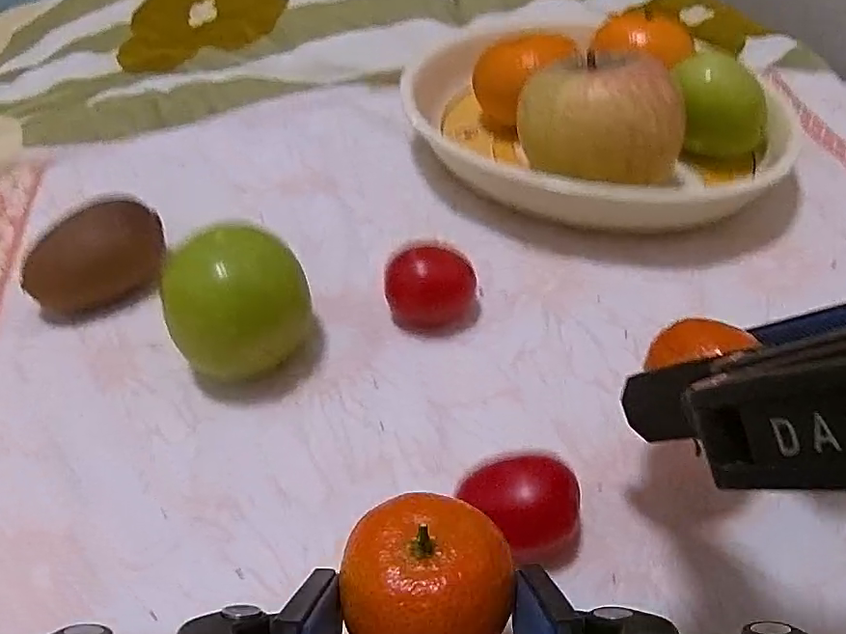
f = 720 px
Q: Cropping away the half of the image without the green apple at (235, 289), which half would be kept, left or right?
A: left
Q: The green apple at (235, 289) never gets reached by a sideways scan starting at the image centre if the scan goes which way, right or left?
A: right
Q: If a crop mistakenly cut the russet apple at (605, 120) out of the photo, which half was removed, right or left?
A: right
Q: Which way, left or right, should you tell someone standing behind the camera and facing the same way to turn so the russet apple at (605, 120) is straight ahead?
A: right
